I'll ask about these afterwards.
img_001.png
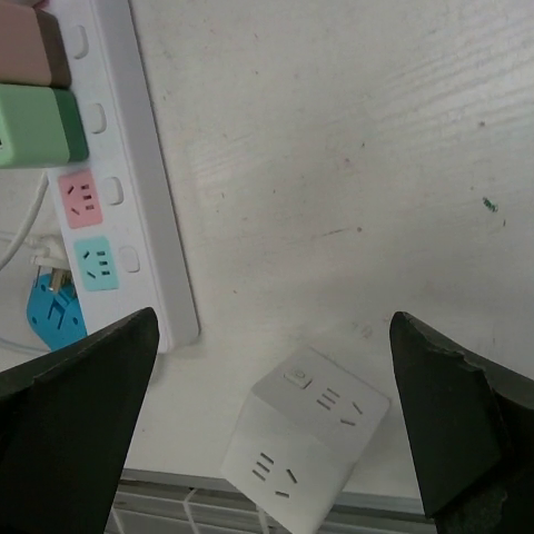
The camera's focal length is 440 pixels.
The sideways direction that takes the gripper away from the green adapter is right.
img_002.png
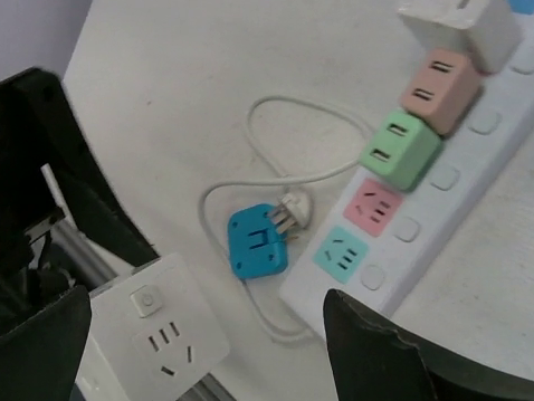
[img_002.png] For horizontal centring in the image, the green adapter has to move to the left.
